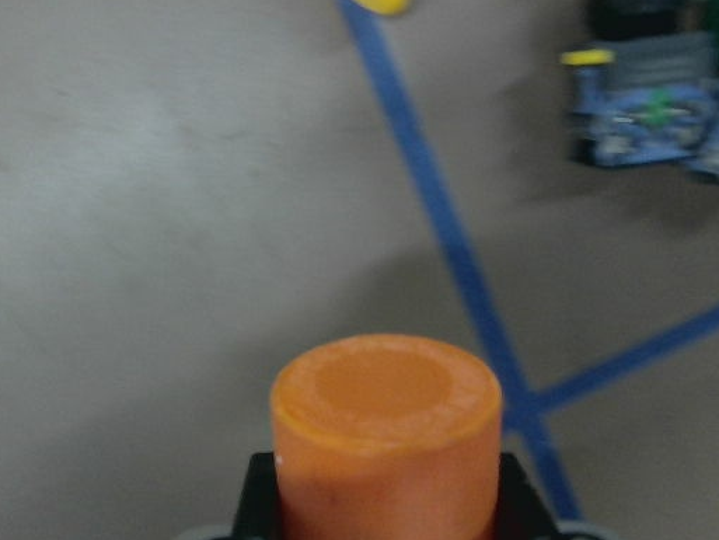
Question: Please verify whether the lens is less than 5 in from the surface at (173, 334).
Answer: no

Question: Depth reading at the surface at (274, 265)?
Answer: 8.7 in

Question: what's the real distance the surface at (604, 386) to the surface at (296, 293)
Answer: 4.5 in

Question: I'd like the distance from the camera to the surface at (321, 118).
Answer: 8.3 in

